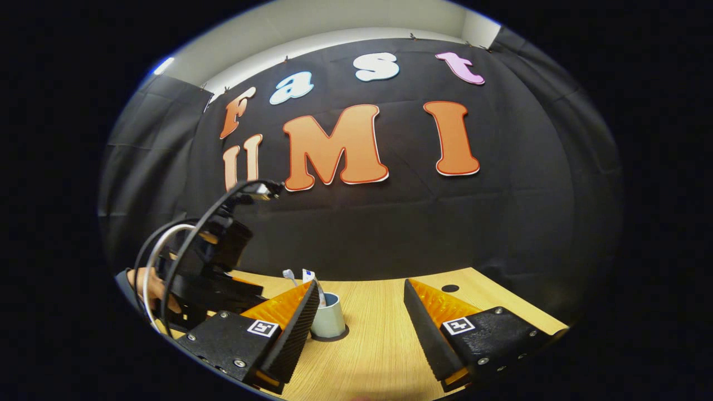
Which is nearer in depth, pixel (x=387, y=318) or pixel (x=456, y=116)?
pixel (x=387, y=318)
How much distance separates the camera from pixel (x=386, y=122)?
51.0 cm
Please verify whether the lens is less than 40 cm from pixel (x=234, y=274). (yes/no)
no
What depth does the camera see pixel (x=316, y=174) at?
57.4 cm
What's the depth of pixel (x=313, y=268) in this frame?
60.0 cm
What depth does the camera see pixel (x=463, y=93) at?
43.9 cm
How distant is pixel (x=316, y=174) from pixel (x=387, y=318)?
52.0 cm
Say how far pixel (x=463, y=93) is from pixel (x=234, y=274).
129.2 cm
